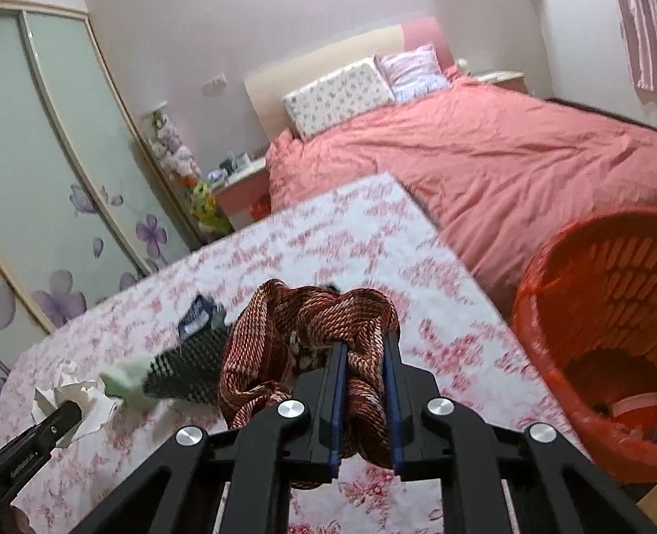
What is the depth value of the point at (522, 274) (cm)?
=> About 59.7 centimeters.
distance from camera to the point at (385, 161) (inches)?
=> Looks like 50.4 inches.
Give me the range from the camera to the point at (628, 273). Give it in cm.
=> It's about 27.2 centimeters away.
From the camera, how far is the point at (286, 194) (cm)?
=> 143.7 centimeters, roughly.
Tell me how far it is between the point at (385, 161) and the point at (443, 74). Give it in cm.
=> Best guess: 132.9 centimeters.
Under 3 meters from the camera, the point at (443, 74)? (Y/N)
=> Y.
